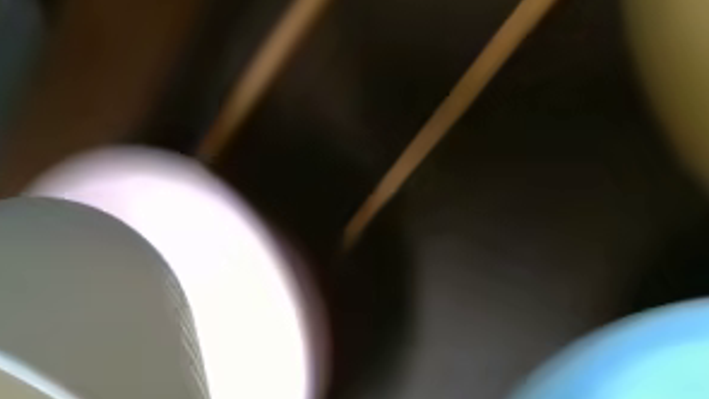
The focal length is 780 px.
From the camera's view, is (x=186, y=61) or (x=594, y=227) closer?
(x=594, y=227)

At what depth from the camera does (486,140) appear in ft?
0.789

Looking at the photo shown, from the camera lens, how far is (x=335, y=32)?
0.845 feet

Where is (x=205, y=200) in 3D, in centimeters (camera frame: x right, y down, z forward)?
(-4.3, 0.0, 22.1)

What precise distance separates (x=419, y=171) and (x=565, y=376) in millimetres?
80

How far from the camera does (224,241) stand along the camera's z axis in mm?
232

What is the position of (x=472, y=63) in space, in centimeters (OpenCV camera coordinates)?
(3.3, -4.0, 24.3)

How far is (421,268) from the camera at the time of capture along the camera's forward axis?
0.800 feet

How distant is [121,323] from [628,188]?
166mm

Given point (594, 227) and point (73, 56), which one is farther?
point (73, 56)

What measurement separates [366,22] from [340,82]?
2.0cm

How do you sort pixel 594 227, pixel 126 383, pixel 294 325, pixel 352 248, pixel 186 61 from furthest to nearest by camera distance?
pixel 186 61
pixel 352 248
pixel 594 227
pixel 294 325
pixel 126 383

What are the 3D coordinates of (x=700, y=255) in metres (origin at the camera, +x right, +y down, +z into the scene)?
(0.088, 0.015, 0.221)

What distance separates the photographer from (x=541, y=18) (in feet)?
0.780

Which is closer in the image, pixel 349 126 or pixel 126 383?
pixel 126 383

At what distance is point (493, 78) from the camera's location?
0.790 ft

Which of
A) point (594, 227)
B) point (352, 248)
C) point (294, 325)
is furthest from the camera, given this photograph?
point (352, 248)

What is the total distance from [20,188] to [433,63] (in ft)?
0.557

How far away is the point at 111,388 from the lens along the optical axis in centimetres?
7.8

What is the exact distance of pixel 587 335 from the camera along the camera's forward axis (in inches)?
8.99

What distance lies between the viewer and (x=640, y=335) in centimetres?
18.5

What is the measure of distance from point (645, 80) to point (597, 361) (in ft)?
0.267

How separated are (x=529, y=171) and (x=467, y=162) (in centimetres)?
1.8
